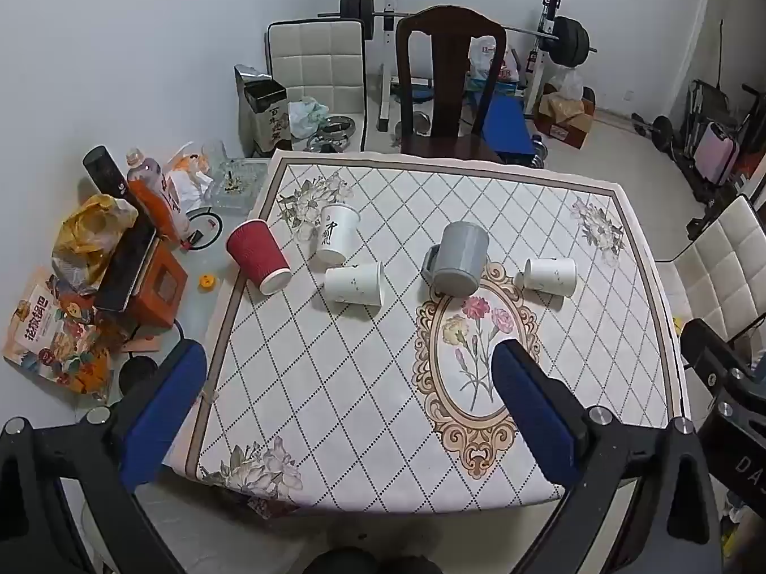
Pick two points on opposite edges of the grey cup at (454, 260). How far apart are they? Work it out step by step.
Real size: about 12.7 cm
Edge pixels: (445, 294), (466, 222)
Size in the image = sqrt((466 - 445)^2 + (294 - 222)^2) = 75 px
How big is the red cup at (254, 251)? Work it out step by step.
Real size: about 13.1 cm
Edge pixels: (239, 224), (276, 291)
Size in the image = sqrt((276 - 239)^2 + (291 - 224)^2) = 77 px
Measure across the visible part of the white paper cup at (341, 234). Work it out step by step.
Real size: about 7.2 cm
Edge pixels: (318, 232), (358, 236)
Size in the image = sqrt((358 - 318)^2 + (236 - 232)^2) = 40 px
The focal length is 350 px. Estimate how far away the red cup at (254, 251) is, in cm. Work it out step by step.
Depth = focal length * real size / size in the image = 350 * 13.1 / 77 = 59.5 cm
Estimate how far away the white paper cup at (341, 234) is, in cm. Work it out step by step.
Depth = focal length * real size / size in the image = 350 * 7.2 / 40 = 63.0 cm
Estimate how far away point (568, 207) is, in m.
0.690
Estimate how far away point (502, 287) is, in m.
0.581
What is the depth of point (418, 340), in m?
0.534
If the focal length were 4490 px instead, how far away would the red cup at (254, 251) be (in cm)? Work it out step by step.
Depth = focal length * real size / size in the image = 4490 * 13.1 / 77 = 763.9 cm
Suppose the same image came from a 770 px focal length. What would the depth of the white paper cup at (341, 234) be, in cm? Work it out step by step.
Depth = focal length * real size / size in the image = 770 * 7.2 / 40 = 138.6 cm
